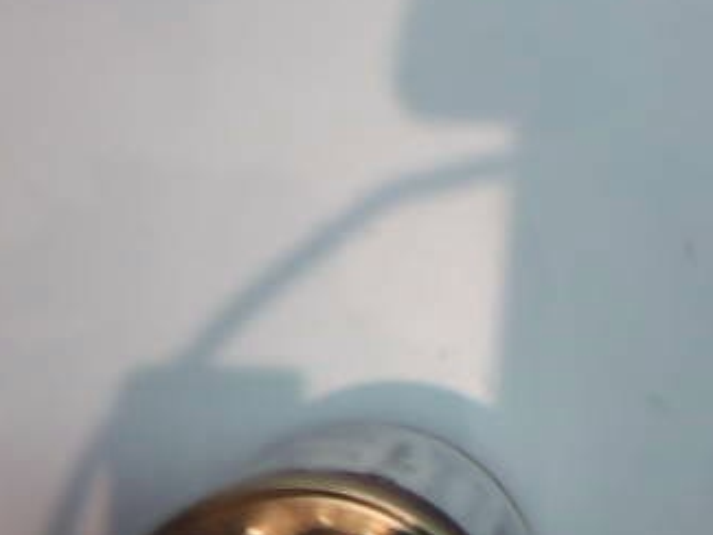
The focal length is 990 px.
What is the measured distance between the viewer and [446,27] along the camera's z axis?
147 millimetres

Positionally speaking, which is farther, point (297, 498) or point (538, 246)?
point (538, 246)

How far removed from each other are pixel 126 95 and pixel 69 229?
0.075ft

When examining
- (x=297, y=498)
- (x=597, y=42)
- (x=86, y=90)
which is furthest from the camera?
(x=86, y=90)

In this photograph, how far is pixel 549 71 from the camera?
0.471 feet

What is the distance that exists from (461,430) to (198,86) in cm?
6.6

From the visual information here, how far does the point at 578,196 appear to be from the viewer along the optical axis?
143 mm

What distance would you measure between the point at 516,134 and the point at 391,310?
0.106 feet

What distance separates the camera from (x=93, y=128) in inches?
6.39

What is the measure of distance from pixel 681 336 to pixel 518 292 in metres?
0.025

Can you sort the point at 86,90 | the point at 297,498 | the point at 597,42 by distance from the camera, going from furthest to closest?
the point at 86,90 > the point at 597,42 > the point at 297,498

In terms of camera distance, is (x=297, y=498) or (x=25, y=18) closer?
(x=297, y=498)

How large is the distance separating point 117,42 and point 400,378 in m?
0.068

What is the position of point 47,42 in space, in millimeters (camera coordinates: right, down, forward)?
(-48, -35, 164)

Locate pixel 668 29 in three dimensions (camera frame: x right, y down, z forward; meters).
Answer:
(0.044, -0.034, 0.139)

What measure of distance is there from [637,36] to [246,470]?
8.8 cm

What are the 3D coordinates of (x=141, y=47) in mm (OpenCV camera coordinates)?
(-33, -34, 160)

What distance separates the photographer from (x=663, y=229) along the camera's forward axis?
0.140m

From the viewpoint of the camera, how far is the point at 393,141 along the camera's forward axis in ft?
0.492

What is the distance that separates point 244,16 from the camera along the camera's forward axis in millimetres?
155

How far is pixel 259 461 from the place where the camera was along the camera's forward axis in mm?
155

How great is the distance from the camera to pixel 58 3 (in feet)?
0.534
